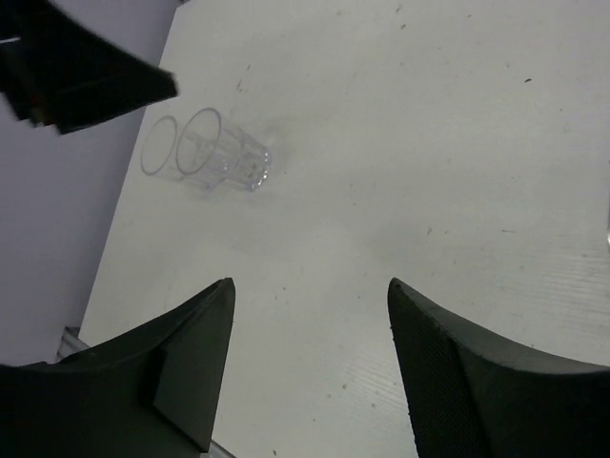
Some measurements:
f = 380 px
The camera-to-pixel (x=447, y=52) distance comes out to 35.7 centimetres.
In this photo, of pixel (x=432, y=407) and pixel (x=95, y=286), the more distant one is pixel (x=95, y=286).
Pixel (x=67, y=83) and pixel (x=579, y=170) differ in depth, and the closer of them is pixel (x=67, y=83).
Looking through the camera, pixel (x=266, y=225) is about 45.4 centimetres away.
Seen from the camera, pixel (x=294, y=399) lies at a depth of 37.0 centimetres.
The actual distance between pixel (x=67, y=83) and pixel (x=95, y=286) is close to 58.1 centimetres.
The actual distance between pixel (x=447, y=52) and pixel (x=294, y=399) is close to 36.9 centimetres.
